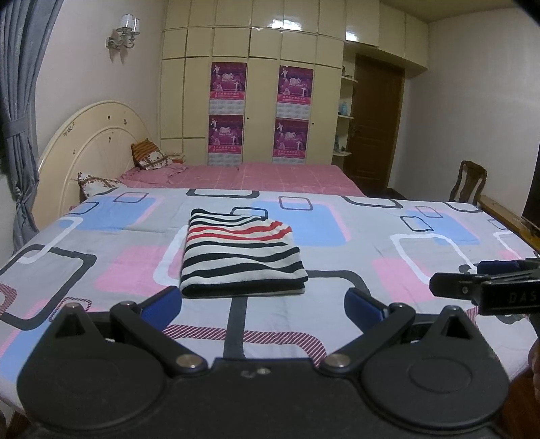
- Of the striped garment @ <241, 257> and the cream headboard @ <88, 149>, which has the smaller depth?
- the striped garment
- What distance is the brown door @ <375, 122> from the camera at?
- 3.25 m
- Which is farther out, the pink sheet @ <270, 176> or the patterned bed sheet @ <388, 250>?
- the pink sheet
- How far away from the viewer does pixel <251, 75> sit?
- 2.48 m
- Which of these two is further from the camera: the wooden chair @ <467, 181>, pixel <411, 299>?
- the wooden chair @ <467, 181>
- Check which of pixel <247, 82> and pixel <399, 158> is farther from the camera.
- pixel <399, 158>
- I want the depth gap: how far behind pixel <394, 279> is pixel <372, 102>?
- 2.60 m
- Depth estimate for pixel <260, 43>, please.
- 2.29 m
